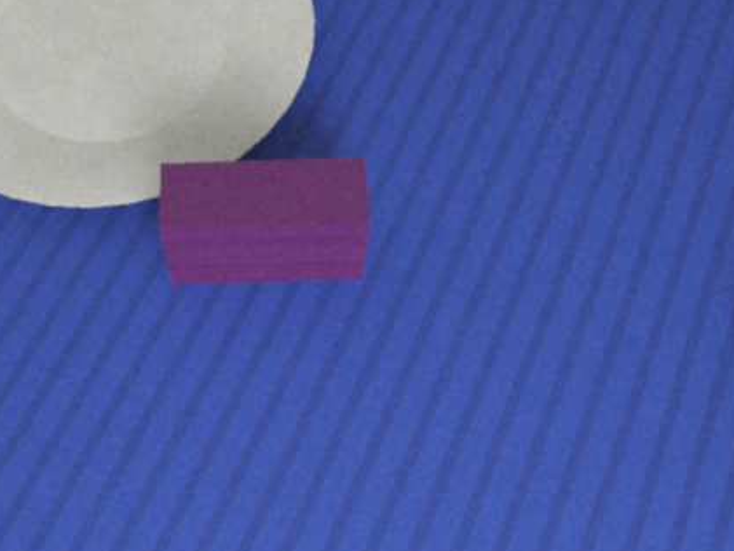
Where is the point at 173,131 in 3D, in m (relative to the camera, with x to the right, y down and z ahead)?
(-0.104, -0.077, 0.506)

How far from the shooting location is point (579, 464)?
446 mm

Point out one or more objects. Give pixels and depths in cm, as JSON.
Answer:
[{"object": "plate", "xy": [101, 39], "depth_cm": 53.4}, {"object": "block", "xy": [264, 220], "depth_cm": 42.8}]

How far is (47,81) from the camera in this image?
0.519m

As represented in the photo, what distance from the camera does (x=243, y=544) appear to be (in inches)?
16.43

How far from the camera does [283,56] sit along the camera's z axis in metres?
0.522

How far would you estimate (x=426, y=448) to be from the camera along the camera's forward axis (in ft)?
1.456

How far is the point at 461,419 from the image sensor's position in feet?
1.482

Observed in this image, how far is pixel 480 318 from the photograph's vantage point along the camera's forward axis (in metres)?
0.476

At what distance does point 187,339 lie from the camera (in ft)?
1.508

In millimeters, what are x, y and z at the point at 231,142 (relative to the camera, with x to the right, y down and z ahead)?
(-71, -69, 493)
